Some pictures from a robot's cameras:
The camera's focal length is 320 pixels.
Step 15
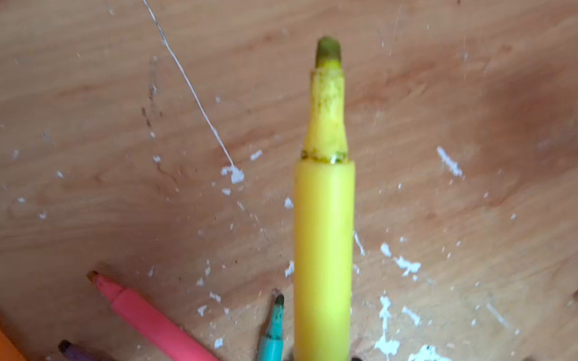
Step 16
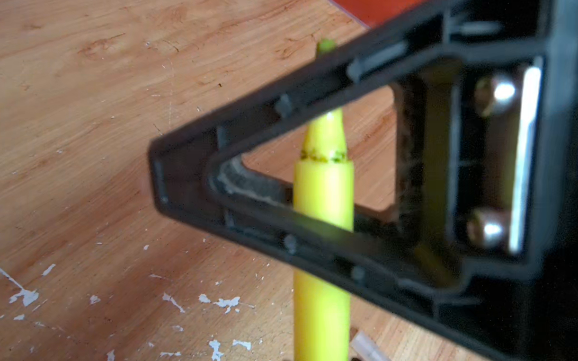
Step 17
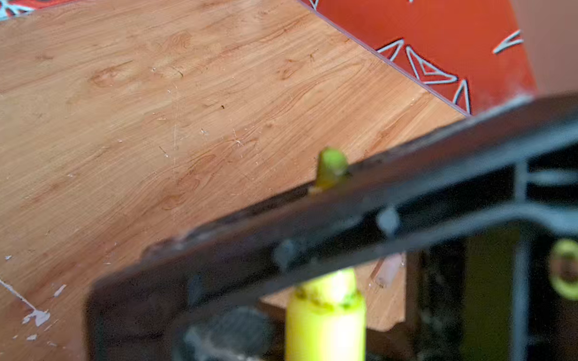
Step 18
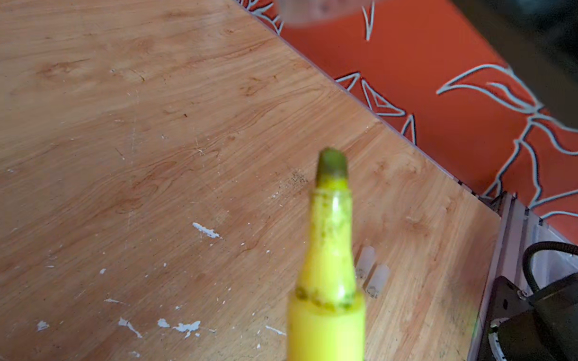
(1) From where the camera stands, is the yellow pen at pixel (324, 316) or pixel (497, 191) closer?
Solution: The yellow pen at pixel (324, 316), I think.
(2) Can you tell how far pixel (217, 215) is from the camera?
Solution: I'd estimate 0.347 m.
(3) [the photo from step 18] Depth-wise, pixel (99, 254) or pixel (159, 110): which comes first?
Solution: Pixel (99, 254) is the nearer one.
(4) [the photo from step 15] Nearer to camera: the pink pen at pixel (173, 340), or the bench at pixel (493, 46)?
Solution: The pink pen is closer to the camera.
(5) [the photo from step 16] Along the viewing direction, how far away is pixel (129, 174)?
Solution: Depth: 0.320 m.
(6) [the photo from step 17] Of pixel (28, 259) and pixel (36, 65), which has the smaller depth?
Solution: Pixel (28, 259) is nearer the lens.
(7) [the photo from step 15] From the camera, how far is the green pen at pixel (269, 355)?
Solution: Close to 0.199 m.
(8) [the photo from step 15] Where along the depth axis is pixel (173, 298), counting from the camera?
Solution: Roughly 0.218 m from the viewpoint.
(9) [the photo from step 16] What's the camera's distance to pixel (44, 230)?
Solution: The depth is 0.280 m.
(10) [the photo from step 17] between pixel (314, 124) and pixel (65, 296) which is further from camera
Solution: Pixel (314, 124) is deeper.
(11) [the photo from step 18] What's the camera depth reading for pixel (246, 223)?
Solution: About 0.350 m from the camera.
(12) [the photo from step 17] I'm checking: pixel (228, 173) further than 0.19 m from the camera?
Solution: Yes
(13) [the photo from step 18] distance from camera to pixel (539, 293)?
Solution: Somewhere near 0.282 m.
